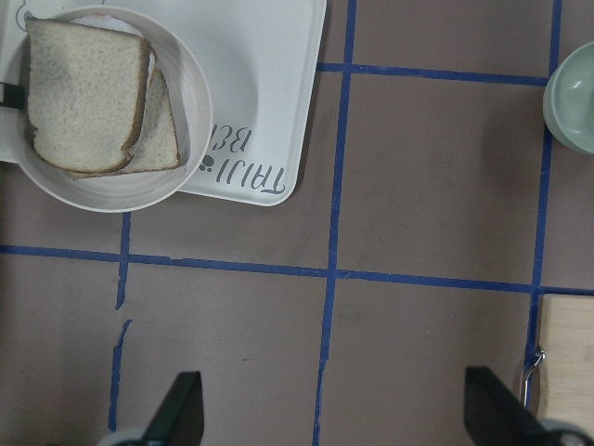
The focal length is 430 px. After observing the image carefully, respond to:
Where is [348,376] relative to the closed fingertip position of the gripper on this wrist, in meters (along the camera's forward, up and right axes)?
(0.346, -0.125, 0.043)

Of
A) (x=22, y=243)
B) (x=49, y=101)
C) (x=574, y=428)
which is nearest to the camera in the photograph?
(x=49, y=101)

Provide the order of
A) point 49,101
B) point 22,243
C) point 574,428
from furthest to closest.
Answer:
point 22,243, point 574,428, point 49,101

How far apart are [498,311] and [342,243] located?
0.198 meters

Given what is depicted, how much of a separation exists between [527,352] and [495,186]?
198mm

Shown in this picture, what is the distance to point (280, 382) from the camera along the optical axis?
1.664 ft

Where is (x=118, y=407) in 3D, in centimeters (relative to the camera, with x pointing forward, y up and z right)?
(50.7, -22.2, -21.8)

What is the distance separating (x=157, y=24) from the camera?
1.426ft

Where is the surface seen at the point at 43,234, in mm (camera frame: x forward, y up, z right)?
(509, -17, -308)

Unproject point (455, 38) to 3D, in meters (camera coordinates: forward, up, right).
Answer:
(0.496, 0.210, 0.177)

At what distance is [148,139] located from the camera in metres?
0.447

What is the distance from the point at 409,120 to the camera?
1.636 ft

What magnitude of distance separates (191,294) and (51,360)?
0.611 feet

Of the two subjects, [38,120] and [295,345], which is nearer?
[38,120]

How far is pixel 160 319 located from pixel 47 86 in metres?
0.273

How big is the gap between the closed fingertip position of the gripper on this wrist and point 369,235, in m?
0.352

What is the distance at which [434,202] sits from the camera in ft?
1.640

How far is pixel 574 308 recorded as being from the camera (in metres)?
0.484

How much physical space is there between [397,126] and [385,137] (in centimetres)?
1.8

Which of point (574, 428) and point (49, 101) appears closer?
point (49, 101)

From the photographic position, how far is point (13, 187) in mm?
510

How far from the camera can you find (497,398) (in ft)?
0.402

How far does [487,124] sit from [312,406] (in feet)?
1.273

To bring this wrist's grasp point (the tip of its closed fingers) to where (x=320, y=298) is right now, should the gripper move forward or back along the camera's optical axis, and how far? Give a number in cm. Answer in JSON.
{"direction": "forward", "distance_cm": 34.5}

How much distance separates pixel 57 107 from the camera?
40.9 cm

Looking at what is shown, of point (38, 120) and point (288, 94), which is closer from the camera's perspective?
point (38, 120)

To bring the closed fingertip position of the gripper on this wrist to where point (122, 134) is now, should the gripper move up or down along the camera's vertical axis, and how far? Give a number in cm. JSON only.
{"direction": "up", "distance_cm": 14.3}
